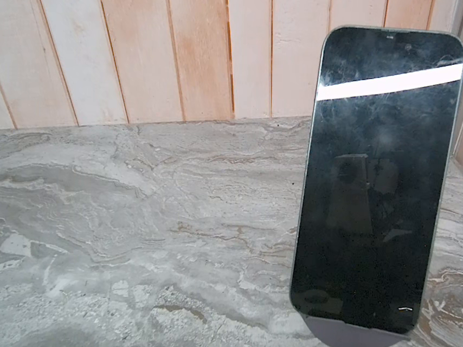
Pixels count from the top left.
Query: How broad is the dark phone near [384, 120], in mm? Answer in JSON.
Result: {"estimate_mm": 71}
